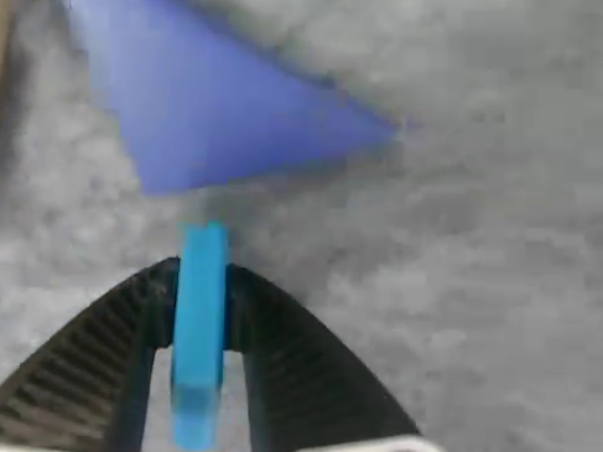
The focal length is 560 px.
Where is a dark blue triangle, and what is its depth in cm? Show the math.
Pixel: (203, 113)
Endpoints: (131, 158), (222, 21)
Span in the image = √((222 - 131)² + (158 - 21)²) = 164 px
Actual span ≈ 3.2 cm
Depth = focal length · actual span / span in the image = 560 · 3.2 / 164 = 10.9 cm
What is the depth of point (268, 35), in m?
0.101
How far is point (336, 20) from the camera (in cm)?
9.9
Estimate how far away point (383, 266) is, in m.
0.125
